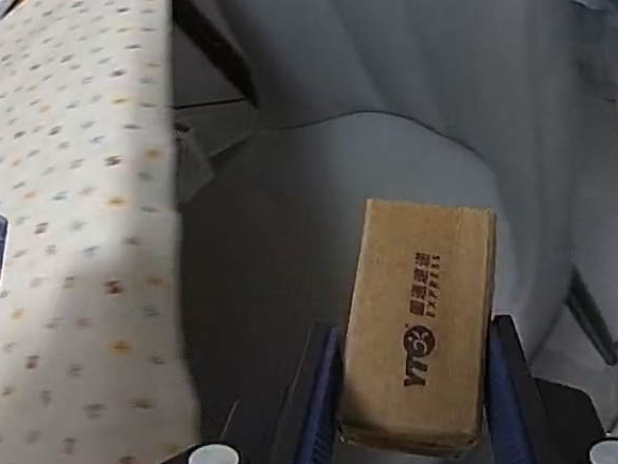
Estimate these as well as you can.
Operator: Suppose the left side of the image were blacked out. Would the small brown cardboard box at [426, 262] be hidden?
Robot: no
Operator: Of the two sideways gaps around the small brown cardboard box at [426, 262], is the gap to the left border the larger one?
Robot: yes
